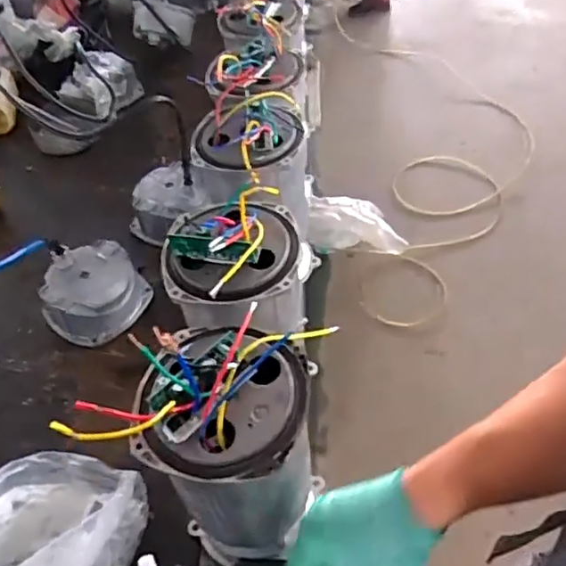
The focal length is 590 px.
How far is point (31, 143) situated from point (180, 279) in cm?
73.8

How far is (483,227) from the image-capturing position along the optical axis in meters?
2.06

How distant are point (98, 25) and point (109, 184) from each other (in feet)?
2.09

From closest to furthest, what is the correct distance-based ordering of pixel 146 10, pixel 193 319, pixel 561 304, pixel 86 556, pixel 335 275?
pixel 86 556, pixel 193 319, pixel 146 10, pixel 335 275, pixel 561 304

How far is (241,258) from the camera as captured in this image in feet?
1.73

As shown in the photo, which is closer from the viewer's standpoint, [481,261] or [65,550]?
[65,550]

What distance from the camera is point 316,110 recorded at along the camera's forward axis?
147.7 centimetres

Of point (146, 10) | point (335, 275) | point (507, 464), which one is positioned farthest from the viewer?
point (335, 275)

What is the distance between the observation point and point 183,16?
1296 mm

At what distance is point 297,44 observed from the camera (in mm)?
866

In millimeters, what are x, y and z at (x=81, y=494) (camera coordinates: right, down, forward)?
(-204, 212, 614)

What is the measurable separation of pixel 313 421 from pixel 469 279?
832 millimetres

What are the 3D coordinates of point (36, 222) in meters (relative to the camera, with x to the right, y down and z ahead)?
(-0.442, -0.110, 1.050)

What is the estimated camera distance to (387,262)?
6.611ft

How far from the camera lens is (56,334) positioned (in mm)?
809

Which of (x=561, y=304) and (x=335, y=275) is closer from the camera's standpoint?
(x=335, y=275)

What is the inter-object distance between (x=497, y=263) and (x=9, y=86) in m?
1.64

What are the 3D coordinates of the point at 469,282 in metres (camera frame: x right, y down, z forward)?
(0.647, -0.007, 2.069)

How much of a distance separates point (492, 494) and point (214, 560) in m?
0.30

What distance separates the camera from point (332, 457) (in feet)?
5.12

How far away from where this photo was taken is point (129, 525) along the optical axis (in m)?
0.58

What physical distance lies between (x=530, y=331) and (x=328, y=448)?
1.03 m

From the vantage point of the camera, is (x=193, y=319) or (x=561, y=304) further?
(x=561, y=304)
